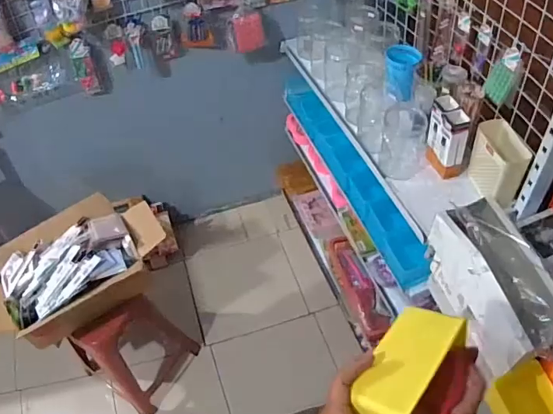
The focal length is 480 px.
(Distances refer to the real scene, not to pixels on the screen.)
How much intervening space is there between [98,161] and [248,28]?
0.719m

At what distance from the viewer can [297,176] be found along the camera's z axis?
6.169 feet

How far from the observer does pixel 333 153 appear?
1.357 meters

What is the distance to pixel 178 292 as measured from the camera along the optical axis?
1.828 m

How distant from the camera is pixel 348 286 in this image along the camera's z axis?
1498 mm

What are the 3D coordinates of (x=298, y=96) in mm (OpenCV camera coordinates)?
(71, -370, 1572)

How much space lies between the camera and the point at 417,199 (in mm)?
980

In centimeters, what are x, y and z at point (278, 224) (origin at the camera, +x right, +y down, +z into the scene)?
(0.7, 6.9, 193.8)

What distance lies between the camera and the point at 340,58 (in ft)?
3.957

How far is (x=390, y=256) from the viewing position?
1176mm

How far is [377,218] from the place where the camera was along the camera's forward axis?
4.009 ft

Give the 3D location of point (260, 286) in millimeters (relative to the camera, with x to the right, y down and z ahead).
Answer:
(-64, 307, 1833)

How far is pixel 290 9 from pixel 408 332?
122.4 cm

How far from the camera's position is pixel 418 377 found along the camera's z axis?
0.443m
